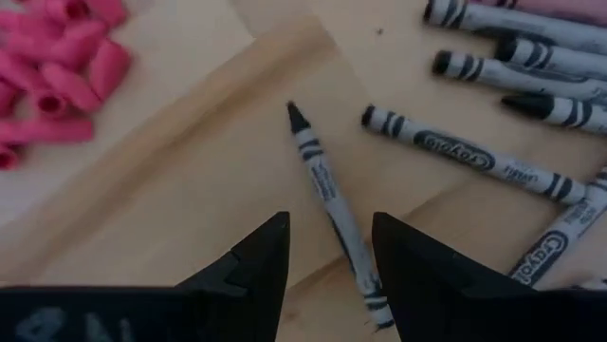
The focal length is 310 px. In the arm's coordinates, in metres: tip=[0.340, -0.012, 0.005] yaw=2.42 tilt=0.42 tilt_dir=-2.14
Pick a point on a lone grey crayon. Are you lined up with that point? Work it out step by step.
Lone grey crayon: pixel (331, 194)
Going straight down, the gripper lands at: (333, 225)
Error right in the picture ≈ 0.000 m
Error up in the picture ≈ 0.012 m
Picture right, in the arm's axes = (cos(yaw), sin(yaw)) = (cos(2.42), sin(2.42)) = (-0.751, 0.661)
Picture up, in the arm's axes = (-sin(yaw), cos(yaw)) = (-0.661, -0.751)
Move = error right * picture right + error up * picture up = 0.000 * (-0.751, 0.661) + 0.012 * (-0.661, -0.751) = (-0.008, -0.009) m
Goal = tip + move = (0.340, -0.012) + (-0.008, -0.009) = (0.332, -0.021) m
Length of the move = sqrt((-0.008)^2 + (-0.009)^2) = 0.012 m
Lined up (within 0.02 m)? 0.012 < 0.02, so yes
